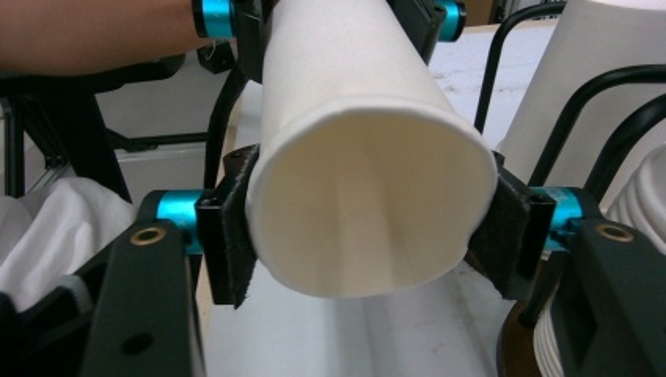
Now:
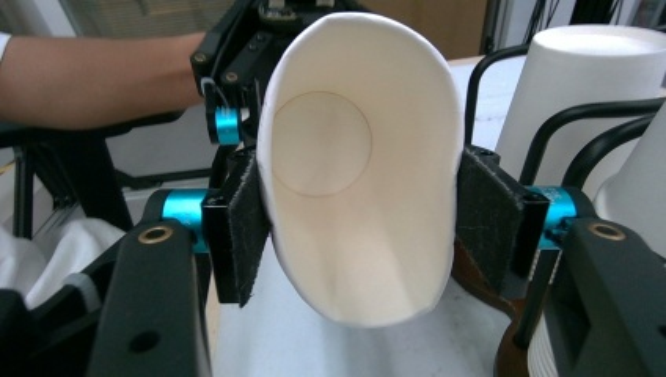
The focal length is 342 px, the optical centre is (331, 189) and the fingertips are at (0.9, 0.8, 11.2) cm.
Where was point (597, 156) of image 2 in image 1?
[645, 125]
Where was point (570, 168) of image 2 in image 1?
[612, 139]
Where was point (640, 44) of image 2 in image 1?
out of view
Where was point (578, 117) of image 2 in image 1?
[623, 80]
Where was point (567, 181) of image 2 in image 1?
[606, 154]
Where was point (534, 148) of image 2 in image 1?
[566, 116]
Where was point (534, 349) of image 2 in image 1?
[541, 331]
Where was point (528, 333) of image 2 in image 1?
[536, 313]
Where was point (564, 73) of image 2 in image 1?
[609, 29]
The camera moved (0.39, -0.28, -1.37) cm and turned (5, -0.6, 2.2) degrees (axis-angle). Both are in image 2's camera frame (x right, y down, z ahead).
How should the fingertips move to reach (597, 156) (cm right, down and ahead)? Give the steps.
In image 1: (645, 125)
Lens distortion: small
Corrected for the turn = (645, 125) rotated by (-5, 0.6, -2.2) degrees = (645, 143)
Parallax in x = 645 - 597 = 48 px
Pixels from centre = 645 - 331 = 314 px
Depth = (focal length × move right - pixels from centre × move ahead) / parallax = (342 × 0.39 - 314 × (-1.37)) / 48 = (133.38 - (-430.18)) / 48 = 563.56 / 48 = 11.7 cm
Right of the camera = (x - centre x) × depth / focal length = (597 - 331) × 11.7 / 342 = 9.1 cm
Down from the camera = (y - centre y) × depth / focal length = (156 - 189) × 11.7 / 342 = -1.1 cm
Offset = (right, down, depth) - fingertips = (9.1, -1.1, 11.7) - (0.9, 0.8, 11.2) = (8.2, -1.9, 0.5) cm
Between the fingers? no
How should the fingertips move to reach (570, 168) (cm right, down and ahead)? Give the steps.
In image 1: (612, 139)
Lens distortion: small
Corrected for the turn = (612, 139) rotated by (-5, 0.6, -2.2) degrees = (614, 158)
Parallax in x = 614 - 570 = 44 px
Pixels from centre = 614 - 331 = 283 px
Depth = (focal length × move right - pixels from centre × move ahead) / parallax = (342 × 0.39 - 283 × (-1.37)) / 44 = (133.38 - (-387.71)) / 44 = 521.09 / 44 = 11.8 cm
Right of the camera = (x - centre x) × depth / focal length = (570 - 331) × 11.8 / 342 = 8.2 cm
Down from the camera = (y - centre y) × depth / focal length = (168 - 189) × 11.8 / 342 = -0.7 cm
Offset = (right, down, depth) - fingertips = (8.2, -0.7, 11.8) - (0.9, 0.8, 11.2) = (7.3, -1.5, 0.6) cm
Between the fingers? no
